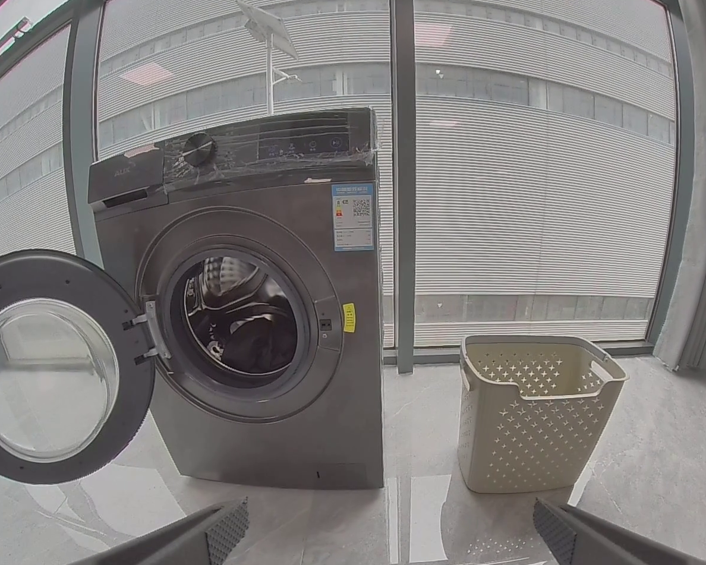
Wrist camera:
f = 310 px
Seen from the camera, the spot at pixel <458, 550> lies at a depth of 47 centimeters.
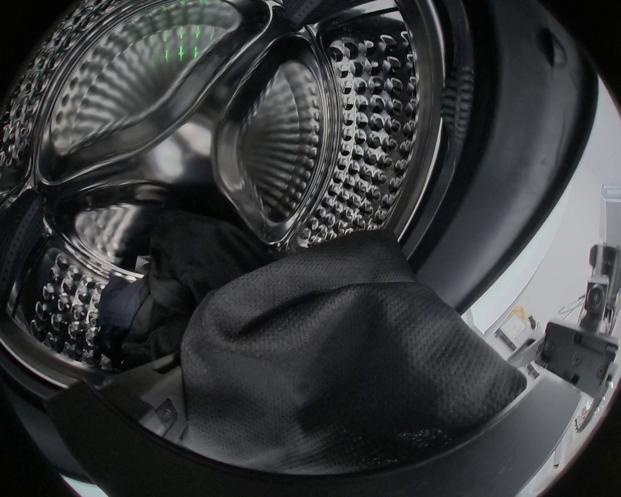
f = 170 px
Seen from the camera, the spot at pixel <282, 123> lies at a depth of 23 centimeters.
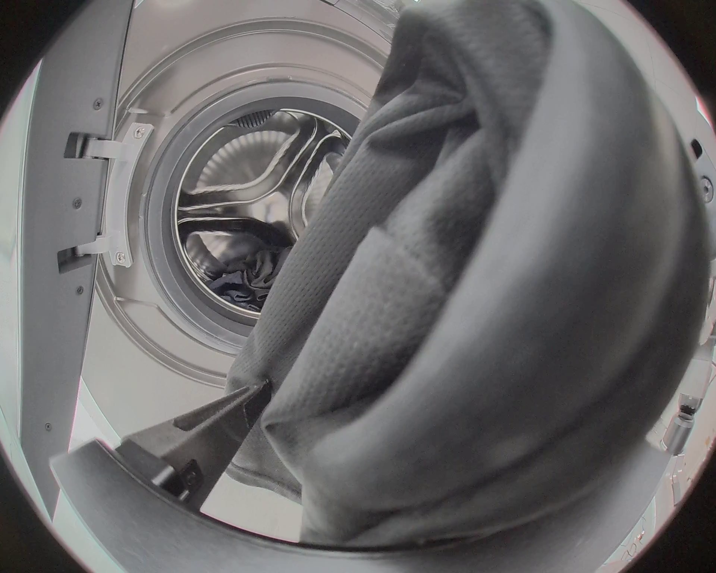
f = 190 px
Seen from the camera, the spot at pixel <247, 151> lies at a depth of 33 centimeters.
